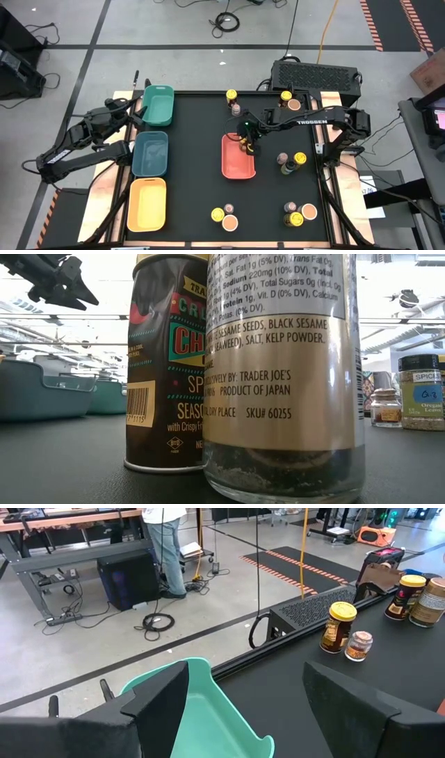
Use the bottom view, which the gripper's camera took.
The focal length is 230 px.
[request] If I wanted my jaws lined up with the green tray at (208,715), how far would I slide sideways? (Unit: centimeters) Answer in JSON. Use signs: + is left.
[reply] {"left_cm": 3.8}
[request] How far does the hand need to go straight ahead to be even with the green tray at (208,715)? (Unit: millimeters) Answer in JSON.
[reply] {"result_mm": 215}
